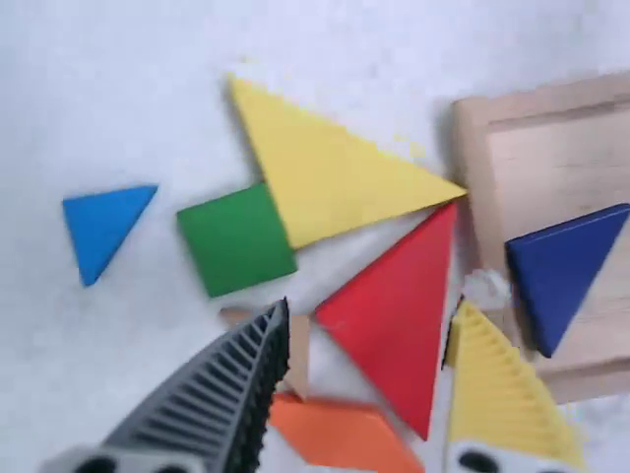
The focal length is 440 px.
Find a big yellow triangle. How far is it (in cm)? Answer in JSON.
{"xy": [325, 181], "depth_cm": 16.6}
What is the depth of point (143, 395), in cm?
18.0
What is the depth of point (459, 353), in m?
0.103
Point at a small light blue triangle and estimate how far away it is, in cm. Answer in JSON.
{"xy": [99, 227], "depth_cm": 16.5}
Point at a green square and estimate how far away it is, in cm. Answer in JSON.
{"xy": [237, 239], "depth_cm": 16.7}
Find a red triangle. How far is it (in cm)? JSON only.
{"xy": [394, 306], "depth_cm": 17.1}
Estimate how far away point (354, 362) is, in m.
0.178
